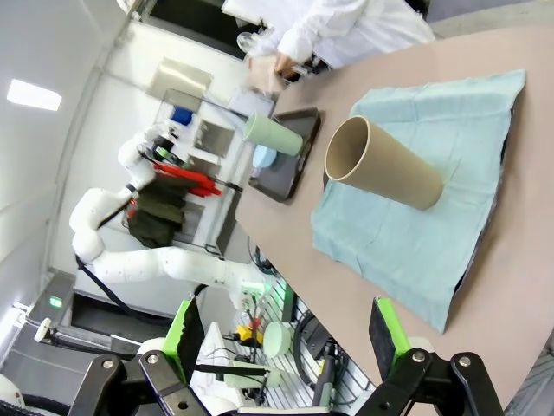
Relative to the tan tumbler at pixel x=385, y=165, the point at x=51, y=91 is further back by 72 in.
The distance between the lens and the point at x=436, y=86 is 18 in.
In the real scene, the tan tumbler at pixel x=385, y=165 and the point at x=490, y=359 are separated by 10 in, point to point.
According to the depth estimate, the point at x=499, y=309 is 11 in from the camera.
